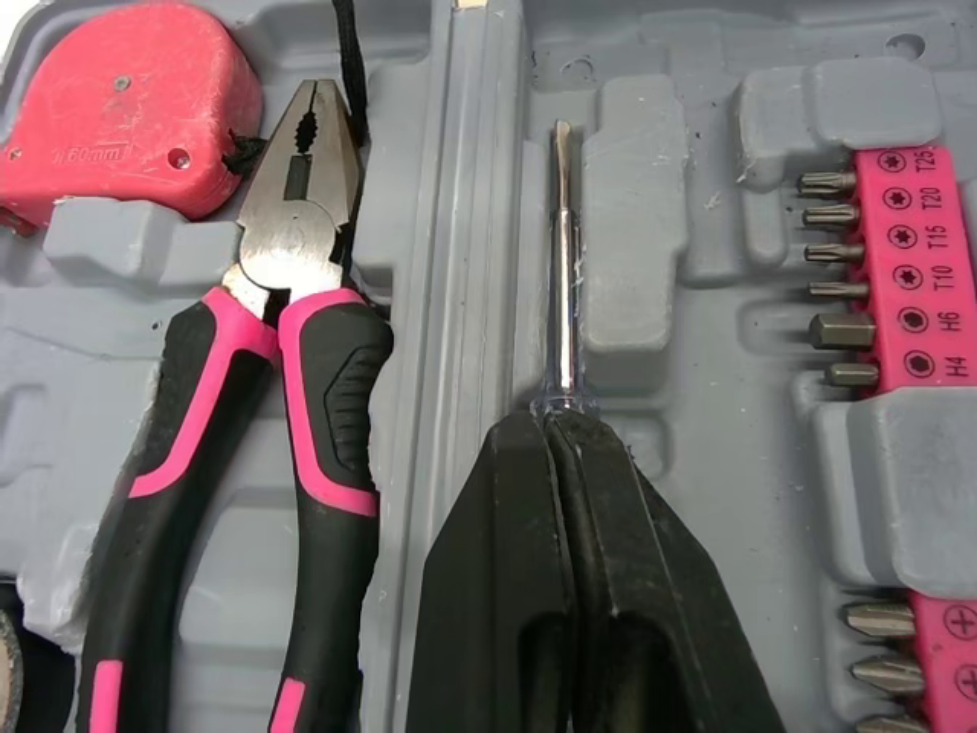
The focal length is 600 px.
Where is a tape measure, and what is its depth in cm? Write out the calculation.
Pixel: (130, 98)
Endpoints: (15, 124), (261, 102)
Apparent span = √((261 − 15)² + (124 − 102)²) = 247 px
Actual span ≈ 5.9 cm
Distance = focal length × actual span ÷ apparent span = 600 × 5.9 ÷ 247 = 14.3 cm
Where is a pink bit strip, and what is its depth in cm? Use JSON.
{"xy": [916, 274], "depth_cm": 10.2}
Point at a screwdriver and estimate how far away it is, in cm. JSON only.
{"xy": [562, 261], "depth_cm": 11.6}
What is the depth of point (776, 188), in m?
0.116
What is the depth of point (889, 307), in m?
0.101
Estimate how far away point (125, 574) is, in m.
0.108
